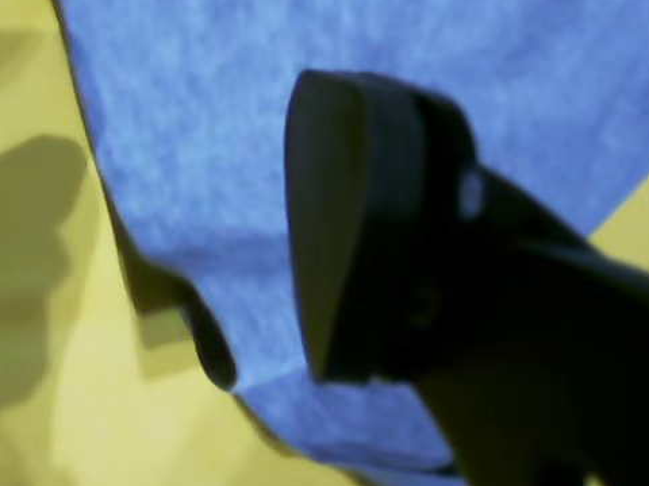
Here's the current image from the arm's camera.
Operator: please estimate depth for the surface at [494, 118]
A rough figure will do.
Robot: 10 in
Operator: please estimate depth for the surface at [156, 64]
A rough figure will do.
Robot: 7 in
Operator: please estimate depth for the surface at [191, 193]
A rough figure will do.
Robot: 7 in
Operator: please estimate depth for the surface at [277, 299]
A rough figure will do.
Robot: 8 in
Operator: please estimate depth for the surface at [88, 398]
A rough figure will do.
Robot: 7 in
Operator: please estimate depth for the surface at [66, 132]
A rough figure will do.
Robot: 6 in
